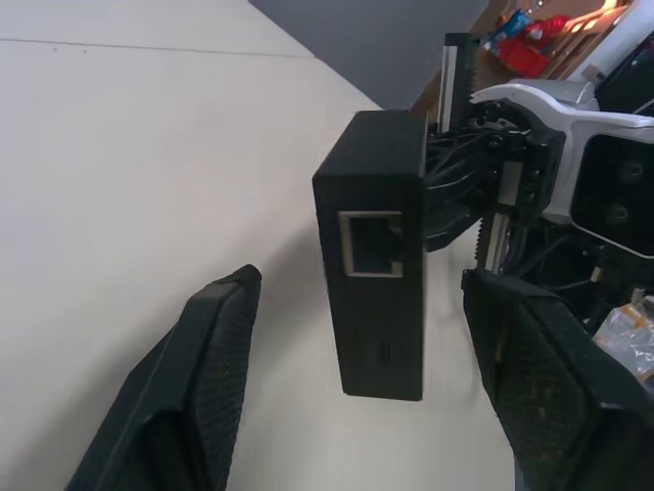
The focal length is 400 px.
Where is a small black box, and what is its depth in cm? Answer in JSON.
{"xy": [369, 183], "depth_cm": 8.1}
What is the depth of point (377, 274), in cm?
8.5
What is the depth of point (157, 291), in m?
0.178
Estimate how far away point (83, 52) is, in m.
0.279
